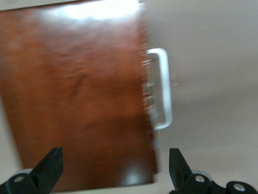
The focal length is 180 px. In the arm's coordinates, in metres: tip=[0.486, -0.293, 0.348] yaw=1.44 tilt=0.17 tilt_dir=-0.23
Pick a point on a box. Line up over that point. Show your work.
Box: pixel (70, 90)
Spot straight below the gripper: (122, 97)
Gap right in the image ≈ -0.088 m
Gap up in the image ≈ 0.013 m
Image right, in the arm's axes = (cos(yaw), sin(yaw)) = (cos(1.44), sin(1.44)) = (0.130, 0.991)
Image up, in the arm's axes = (-sin(yaw), cos(yaw)) = (-0.991, 0.130)
Move = gap right × image right + gap up × image up = -0.088 × (0.130, 0.991) + 0.013 × (-0.991, 0.130) = (-0.024, -0.086) m
Goal = tip + move = (0.486, -0.293) + (-0.024, -0.086) = (0.462, -0.379) m
Distance to move = √((-0.024)² + (-0.086)²) = 0.089 m
Lined up already (within 0.02 m)? 0.089 ≥ 0.02, so no
